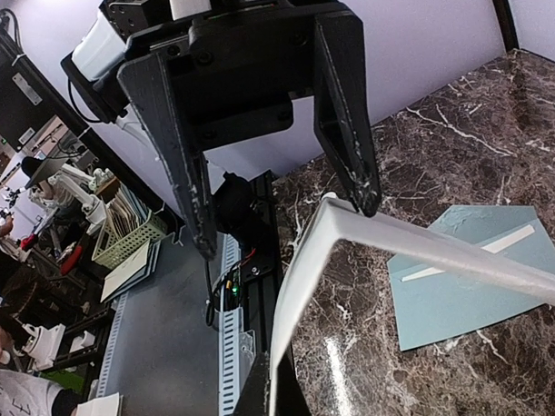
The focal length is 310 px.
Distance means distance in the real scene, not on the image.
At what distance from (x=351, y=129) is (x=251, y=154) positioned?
0.640 meters

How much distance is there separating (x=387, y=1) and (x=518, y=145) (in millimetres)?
387

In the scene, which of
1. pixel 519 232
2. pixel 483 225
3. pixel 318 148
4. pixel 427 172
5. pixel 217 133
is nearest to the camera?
pixel 217 133

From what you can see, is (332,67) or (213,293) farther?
(213,293)

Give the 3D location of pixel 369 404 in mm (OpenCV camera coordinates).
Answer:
(103, 218, 289)

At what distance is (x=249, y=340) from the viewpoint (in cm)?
43.7

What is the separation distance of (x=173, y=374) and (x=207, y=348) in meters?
0.085

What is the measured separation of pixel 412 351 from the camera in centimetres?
30.5

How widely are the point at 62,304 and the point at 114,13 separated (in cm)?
307.5

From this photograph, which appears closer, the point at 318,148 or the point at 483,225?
the point at 483,225

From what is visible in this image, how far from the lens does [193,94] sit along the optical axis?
0.432 ft

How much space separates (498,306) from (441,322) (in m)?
0.070

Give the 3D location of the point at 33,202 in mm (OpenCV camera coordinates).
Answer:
(-2750, -62, 2761)

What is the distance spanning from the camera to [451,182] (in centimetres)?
42.8

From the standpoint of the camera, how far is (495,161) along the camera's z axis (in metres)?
0.399

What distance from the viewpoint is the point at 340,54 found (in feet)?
0.349

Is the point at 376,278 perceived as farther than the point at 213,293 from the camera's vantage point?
No

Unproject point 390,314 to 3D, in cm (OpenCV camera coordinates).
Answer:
(13.9, 13.2, 35.3)

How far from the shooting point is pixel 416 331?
1.036ft

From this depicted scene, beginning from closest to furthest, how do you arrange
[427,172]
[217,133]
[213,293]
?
[217,133] < [427,172] < [213,293]

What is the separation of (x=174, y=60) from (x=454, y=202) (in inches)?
16.53

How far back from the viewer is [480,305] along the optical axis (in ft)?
0.950

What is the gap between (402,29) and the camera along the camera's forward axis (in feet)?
1.822
